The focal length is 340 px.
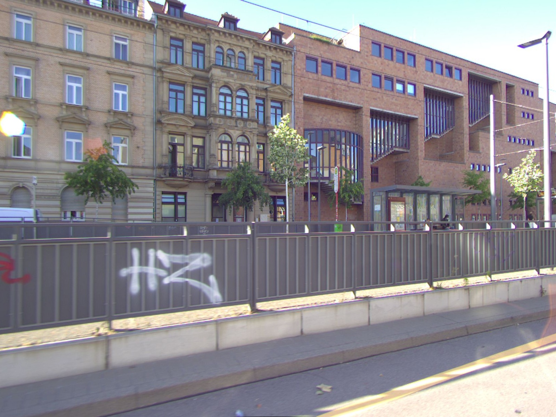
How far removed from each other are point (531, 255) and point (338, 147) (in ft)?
90.1

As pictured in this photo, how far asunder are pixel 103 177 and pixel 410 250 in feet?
67.6

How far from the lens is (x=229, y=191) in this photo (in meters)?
25.8

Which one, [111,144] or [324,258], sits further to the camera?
[111,144]

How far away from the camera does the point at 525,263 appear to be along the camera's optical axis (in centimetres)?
625

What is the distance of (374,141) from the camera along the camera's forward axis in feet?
128

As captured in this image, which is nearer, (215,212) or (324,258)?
(324,258)

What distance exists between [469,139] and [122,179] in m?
44.3

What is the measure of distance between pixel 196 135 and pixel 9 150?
1244 cm

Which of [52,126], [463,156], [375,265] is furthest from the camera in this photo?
[463,156]

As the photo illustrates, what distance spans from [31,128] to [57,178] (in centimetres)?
350

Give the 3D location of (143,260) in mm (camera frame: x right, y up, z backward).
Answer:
(-1294, -478, -3282)

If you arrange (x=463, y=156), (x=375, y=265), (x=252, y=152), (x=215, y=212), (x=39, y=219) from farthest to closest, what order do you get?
1. (x=463, y=156)
2. (x=215, y=212)
3. (x=252, y=152)
4. (x=39, y=219)
5. (x=375, y=265)

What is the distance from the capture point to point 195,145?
27.9 m

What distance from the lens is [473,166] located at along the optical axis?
1788 inches

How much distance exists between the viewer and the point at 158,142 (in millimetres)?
26460

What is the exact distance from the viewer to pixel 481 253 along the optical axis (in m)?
5.72

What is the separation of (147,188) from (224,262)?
24345 millimetres

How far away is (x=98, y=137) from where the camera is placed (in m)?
24.6

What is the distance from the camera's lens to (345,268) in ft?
14.2

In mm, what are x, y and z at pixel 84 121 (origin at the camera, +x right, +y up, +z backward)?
(-13623, 5863, -23999)

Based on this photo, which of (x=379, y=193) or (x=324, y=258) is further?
(x=379, y=193)

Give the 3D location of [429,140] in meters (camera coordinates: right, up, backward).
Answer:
(20.59, 8.84, -46.72)
